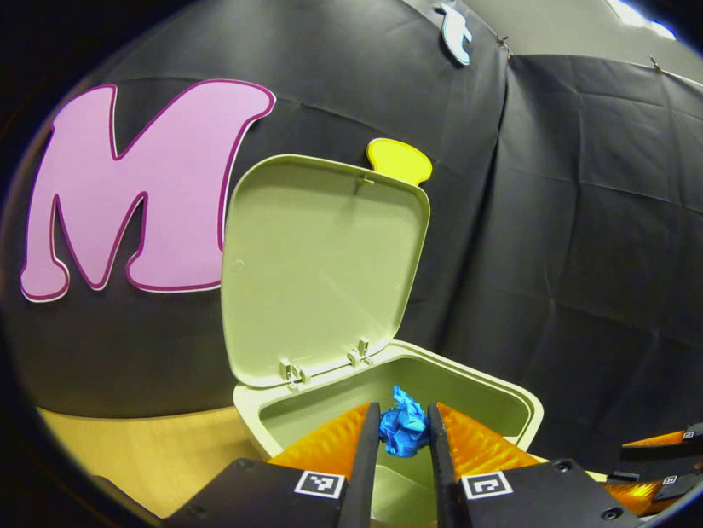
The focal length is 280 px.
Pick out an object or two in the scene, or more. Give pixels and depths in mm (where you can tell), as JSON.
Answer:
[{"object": "blue crumpled paper ball", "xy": [405, 435], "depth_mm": 103}, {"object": "pale green bin", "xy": [524, 401]}]

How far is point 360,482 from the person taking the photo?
5.7 centimetres

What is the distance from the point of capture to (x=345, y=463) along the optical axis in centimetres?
6.9

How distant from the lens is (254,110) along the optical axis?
285 millimetres

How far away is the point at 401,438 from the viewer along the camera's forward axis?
101mm

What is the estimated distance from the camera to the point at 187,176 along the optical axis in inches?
10.65

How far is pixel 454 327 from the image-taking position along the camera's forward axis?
0.729 m

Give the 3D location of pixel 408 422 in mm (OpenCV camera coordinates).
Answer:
(24, 86, 107)

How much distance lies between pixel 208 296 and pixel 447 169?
1.732 ft

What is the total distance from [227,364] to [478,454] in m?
0.423

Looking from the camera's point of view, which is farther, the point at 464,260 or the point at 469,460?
the point at 464,260

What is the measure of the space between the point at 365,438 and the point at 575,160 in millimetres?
713

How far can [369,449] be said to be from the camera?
0.259ft

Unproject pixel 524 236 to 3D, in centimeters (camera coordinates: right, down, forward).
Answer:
(41.5, -8.5, 56.5)

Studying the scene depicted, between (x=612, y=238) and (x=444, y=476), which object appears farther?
(x=612, y=238)

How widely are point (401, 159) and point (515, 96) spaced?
0.517m

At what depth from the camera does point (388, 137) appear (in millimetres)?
419

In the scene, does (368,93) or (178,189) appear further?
(368,93)
